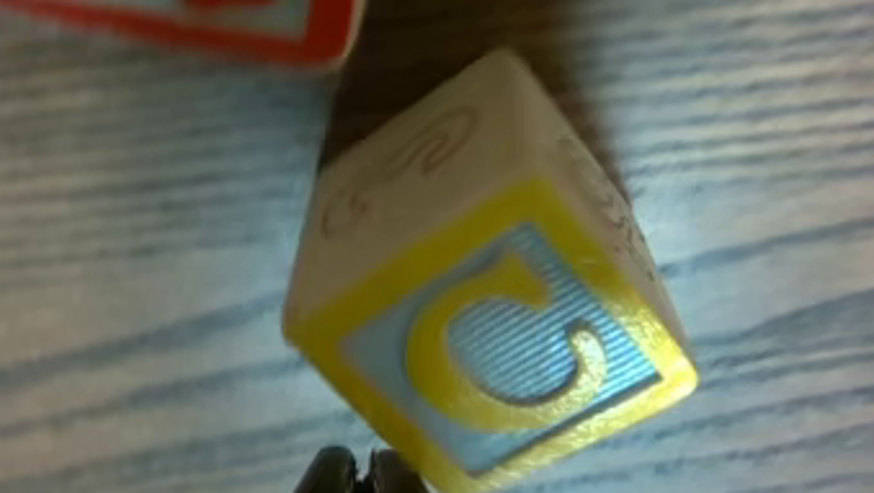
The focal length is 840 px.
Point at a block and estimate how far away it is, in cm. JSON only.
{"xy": [483, 321], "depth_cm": 8.1}
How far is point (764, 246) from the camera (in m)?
0.10
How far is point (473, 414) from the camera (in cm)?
8.6
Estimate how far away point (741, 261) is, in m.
0.11
